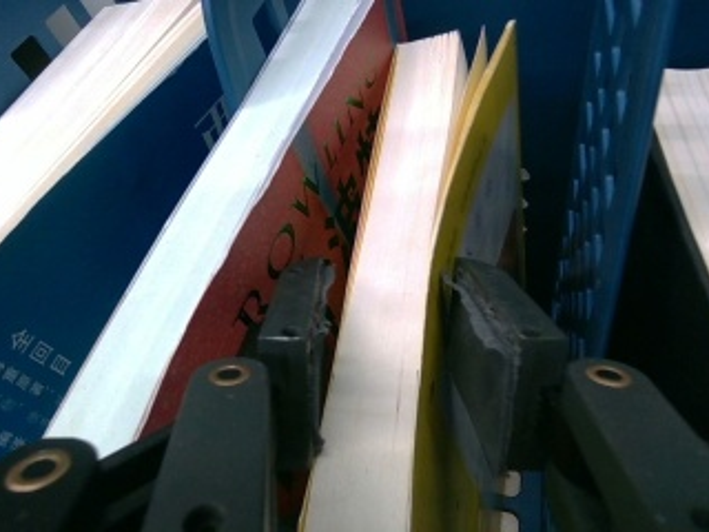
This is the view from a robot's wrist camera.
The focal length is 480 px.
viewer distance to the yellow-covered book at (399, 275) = 0.084 meters
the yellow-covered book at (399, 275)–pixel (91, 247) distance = 0.083 meters
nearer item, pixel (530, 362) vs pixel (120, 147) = pixel (530, 362)
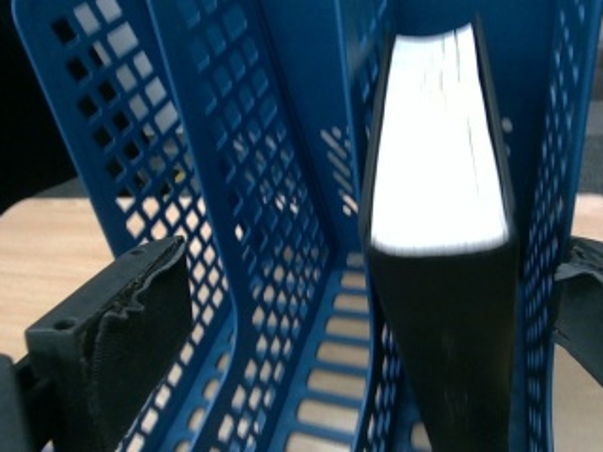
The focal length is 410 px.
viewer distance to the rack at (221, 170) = 0.227 meters
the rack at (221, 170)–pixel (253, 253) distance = 0.058 meters
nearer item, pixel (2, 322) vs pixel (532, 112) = pixel (532, 112)
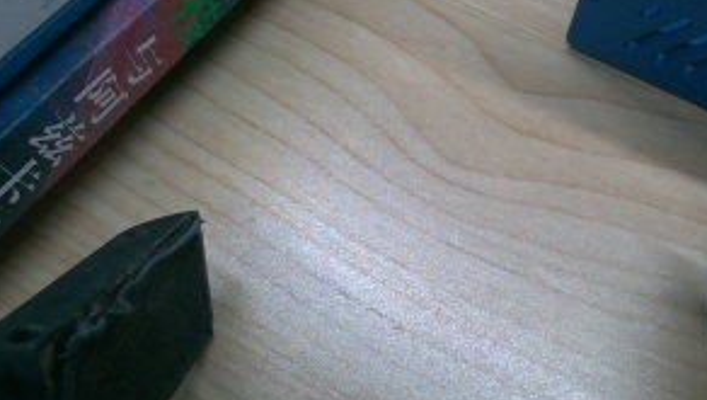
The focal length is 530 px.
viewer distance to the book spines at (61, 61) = 0.092 meters
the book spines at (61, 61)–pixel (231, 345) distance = 0.056 meters
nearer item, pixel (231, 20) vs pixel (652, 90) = pixel (652, 90)
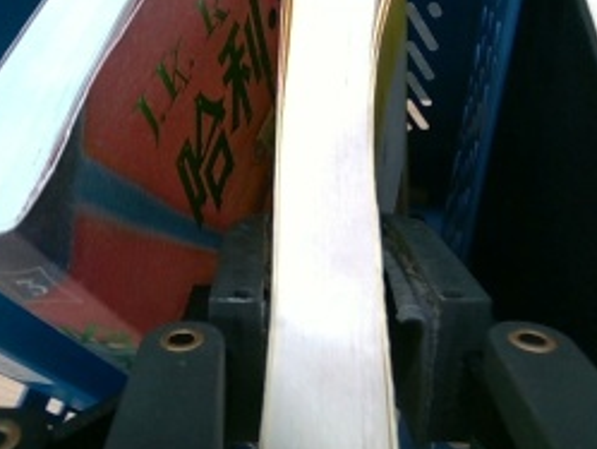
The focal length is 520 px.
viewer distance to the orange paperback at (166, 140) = 0.091 meters
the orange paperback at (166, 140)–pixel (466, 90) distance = 0.210 meters
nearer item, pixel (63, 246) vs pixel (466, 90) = pixel (63, 246)
